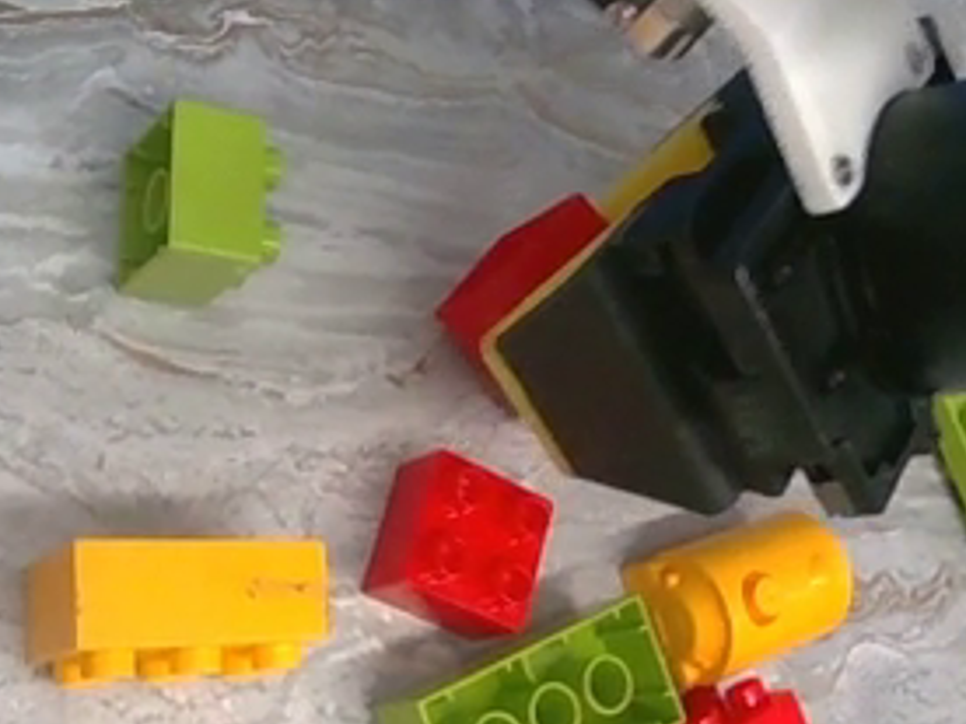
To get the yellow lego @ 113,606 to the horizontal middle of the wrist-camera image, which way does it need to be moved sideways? right
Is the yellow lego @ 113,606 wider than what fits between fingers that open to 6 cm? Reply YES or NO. NO
